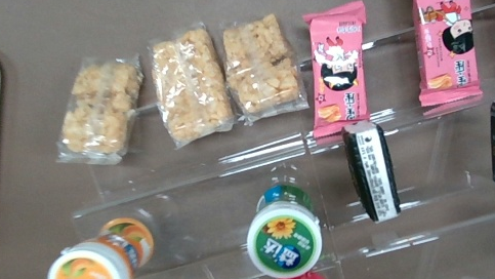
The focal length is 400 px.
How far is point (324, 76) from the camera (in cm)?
36.8
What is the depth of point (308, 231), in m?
0.285
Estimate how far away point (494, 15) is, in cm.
41.6
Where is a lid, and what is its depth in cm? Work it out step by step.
Pixel: (285, 243)
Edge pixels: (284, 202), (284, 277)
Apparent span = 277 - 202 = 75 px
Actual span ≈ 5.6 cm
Distance from the camera = focal length · actual span / apparent span = 400 · 5.6 / 75 = 29.9 cm
